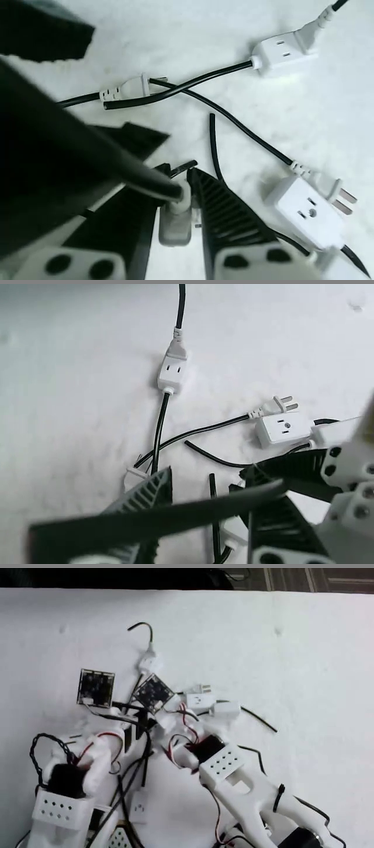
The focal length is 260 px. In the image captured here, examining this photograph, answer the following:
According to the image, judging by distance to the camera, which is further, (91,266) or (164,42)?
(164,42)

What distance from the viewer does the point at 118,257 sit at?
7.4 cm

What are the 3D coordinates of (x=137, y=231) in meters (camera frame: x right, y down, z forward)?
(-0.018, 0.031, 0.089)

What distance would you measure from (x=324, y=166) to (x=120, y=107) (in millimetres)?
161

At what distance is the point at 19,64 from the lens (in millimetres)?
199

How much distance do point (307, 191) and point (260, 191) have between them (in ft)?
0.106

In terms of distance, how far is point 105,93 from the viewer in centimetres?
19.6

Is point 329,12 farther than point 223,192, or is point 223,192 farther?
point 329,12

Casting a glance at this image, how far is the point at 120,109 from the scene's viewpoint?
20.0 cm

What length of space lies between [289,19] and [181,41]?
4.12 inches

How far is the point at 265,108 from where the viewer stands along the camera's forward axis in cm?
21.7

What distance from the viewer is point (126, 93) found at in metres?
0.196

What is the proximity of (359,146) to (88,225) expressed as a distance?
0.216 meters

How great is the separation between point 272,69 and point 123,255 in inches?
7.07

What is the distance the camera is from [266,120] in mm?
214

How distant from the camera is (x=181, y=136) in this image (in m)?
0.201

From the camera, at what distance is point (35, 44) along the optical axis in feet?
0.233

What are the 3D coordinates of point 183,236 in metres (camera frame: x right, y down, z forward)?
(-0.004, 0.044, 0.121)

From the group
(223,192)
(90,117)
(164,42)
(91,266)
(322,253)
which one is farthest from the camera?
(164,42)

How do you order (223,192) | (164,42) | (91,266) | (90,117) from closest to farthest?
(91,266)
(223,192)
(90,117)
(164,42)

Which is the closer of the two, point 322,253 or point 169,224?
point 169,224

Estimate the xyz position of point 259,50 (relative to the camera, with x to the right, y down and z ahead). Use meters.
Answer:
(0.054, -0.073, 0.213)

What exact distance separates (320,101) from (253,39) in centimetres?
7.9
